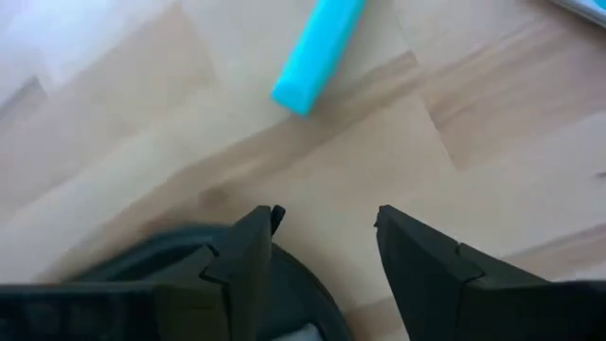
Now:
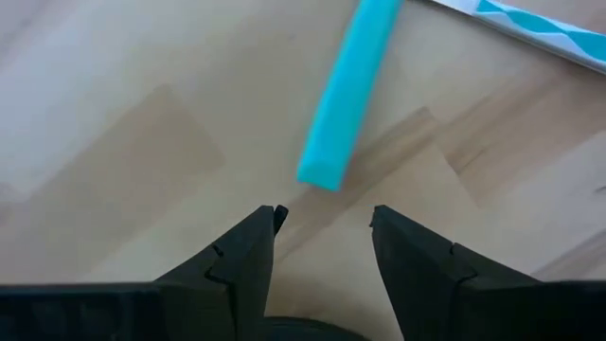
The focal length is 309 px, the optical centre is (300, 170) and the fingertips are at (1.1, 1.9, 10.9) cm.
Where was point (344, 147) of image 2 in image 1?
[318, 73]
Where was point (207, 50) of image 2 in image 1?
out of view
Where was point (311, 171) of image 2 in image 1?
[283, 93]
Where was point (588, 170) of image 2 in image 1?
[590, 150]
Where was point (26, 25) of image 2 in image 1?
out of view
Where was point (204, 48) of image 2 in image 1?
out of view
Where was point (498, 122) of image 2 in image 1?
[489, 78]
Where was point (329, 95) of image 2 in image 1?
[312, 19]
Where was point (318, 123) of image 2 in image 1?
[297, 46]
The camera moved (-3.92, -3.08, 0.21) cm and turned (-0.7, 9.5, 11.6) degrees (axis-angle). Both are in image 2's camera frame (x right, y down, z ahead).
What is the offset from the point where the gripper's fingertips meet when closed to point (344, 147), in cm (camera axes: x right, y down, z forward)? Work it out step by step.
Match in image 1: (318, 73)
Lens distortion: small
Corrected for the turn = (318, 73) rotated by (0.7, -9.5, -11.6) degrees = (246, 71)
Disparity in x = 246 − 344 = -98 px
Pixels from centre = 246 − 300 = -54 px
Depth = (focal length × move right − pixels from centre × move ahead) / disparity = (309 × (-3.92) − (-54) × 0.21) / (-98) = (-1211.28 − (-11.34)) / (-98) = -1199.94 / (-98) = 12.2 cm
Right of the camera = (x − centre x) × depth / focal length = (344 − 300) × 12.2 / 309 = 1.7 cm
Down from the camera = (y − centre y) × depth / focal length = (147 − 170) × 12.2 / 309 = -0.9 cm
From the fingertips = (right, down, depth) − fingertips = (1.7, -0.9, 12.2) − (1.1, 1.9, 10.9) = (0.6, -2.8, 1.3) cm
Between the fingers? no
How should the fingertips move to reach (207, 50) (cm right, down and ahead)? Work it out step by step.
Match in image 1: out of view, so can't triangulate
Estimated depth ≈ 12.7 cm
Right of the camera = (x − centre x) × depth / focal length = (207 − 300) × 12.7 / 309 = -3.8 cm
Down from the camera = (y − centre y) × depth / focal length = (50 − 170) × 12.7 / 309 = -4.9 cm
From the fingertips = (right, down, depth) − fingertips = (-3.8, -4.9, 12.7) − (1.1, 1.9, 10.9) = (-4.9, -6.8, 1.8) cm
Between the fingers? no
